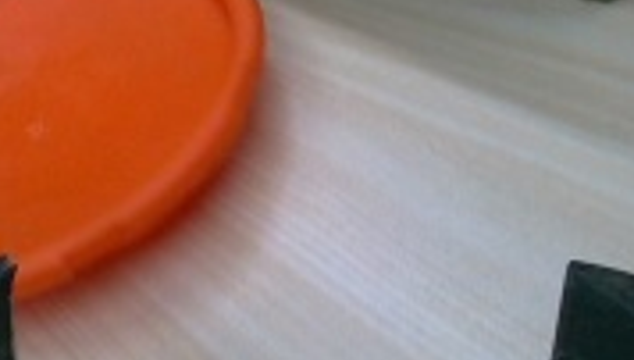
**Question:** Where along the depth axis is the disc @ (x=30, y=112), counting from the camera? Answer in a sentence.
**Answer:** The disc @ (x=30, y=112) sits about 0.233 m away.

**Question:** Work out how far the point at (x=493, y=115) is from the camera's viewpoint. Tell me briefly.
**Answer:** Around 0.204 m.

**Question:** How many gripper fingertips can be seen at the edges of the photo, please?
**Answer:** There are two gripper fingertips in view.

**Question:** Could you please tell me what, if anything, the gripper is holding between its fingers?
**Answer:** Nothing

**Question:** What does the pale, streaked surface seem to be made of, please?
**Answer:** Wood or wood-look laminate

